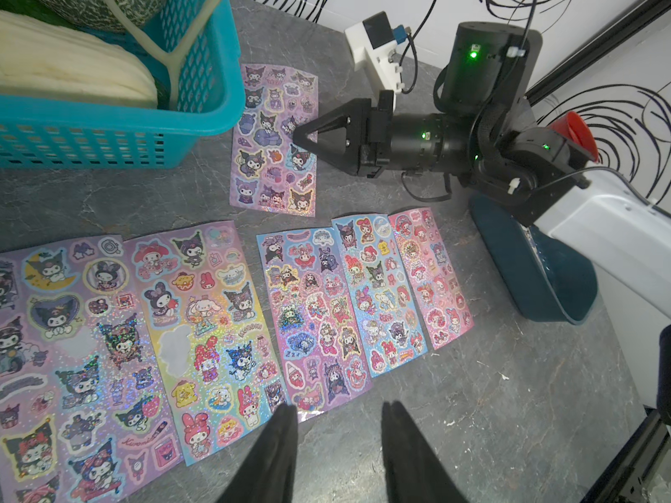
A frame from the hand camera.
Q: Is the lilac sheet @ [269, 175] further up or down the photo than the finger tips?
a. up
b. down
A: a
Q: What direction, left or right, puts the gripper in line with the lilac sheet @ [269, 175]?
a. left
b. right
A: a
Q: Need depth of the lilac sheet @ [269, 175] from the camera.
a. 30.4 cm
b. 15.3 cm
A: a
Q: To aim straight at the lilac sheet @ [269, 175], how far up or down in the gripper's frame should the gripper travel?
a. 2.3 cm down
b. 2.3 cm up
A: b
